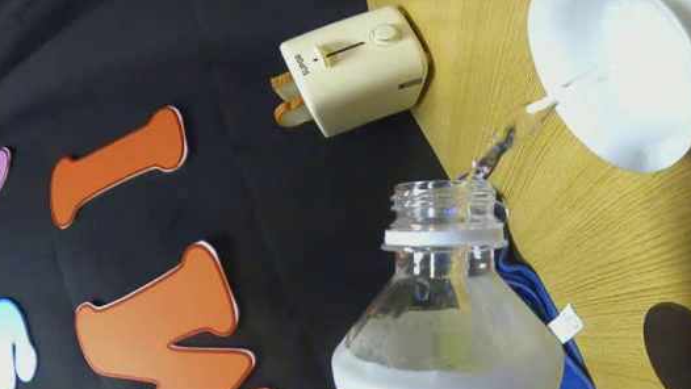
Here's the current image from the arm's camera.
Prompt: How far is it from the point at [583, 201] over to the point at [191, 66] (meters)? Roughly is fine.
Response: 0.62 meters

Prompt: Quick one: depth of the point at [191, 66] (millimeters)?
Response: 638 millimeters

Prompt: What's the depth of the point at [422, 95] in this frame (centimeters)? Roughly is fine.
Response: 59 centimeters

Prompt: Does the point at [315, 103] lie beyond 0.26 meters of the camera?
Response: yes

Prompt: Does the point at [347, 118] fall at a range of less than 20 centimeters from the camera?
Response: no

